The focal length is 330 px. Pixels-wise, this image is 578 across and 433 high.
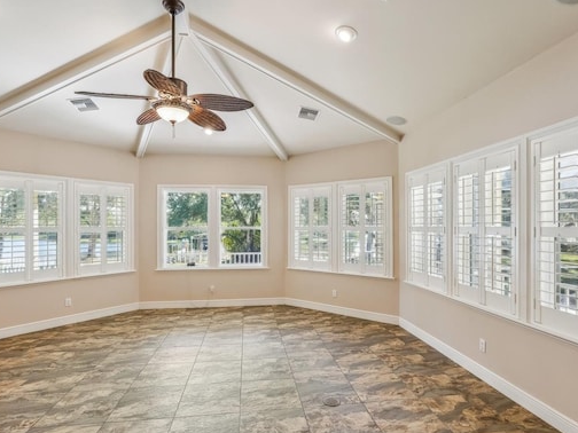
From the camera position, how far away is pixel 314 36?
9.94ft

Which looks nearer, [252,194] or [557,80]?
[557,80]

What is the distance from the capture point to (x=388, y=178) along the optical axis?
5119mm

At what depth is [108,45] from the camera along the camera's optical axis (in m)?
3.38

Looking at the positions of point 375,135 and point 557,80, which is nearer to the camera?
point 557,80

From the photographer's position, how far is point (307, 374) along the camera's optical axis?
3378 mm

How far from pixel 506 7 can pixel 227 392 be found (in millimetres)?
3842

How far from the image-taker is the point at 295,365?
11.7 ft

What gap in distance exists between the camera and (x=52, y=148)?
5.10 metres

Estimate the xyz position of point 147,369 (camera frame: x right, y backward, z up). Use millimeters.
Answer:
(-1538, -3544, -1667)

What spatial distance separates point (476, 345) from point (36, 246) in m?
6.00

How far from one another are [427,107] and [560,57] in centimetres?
150

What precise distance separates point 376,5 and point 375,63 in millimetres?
766

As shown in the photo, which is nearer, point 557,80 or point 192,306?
point 557,80

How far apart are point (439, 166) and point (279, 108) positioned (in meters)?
2.28

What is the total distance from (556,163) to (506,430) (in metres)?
2.08

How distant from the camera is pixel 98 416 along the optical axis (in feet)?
8.72

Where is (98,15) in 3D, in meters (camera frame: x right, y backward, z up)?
(-1.69, -2.96, 1.78)

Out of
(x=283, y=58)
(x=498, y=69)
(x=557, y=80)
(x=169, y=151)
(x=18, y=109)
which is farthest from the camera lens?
(x=169, y=151)

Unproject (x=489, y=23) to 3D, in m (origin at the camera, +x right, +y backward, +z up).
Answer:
(1.53, -2.50, 1.47)

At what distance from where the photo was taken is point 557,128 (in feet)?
8.12

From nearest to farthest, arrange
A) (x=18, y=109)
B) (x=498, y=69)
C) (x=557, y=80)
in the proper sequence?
(x=557, y=80)
(x=498, y=69)
(x=18, y=109)

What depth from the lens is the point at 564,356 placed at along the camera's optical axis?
239 cm
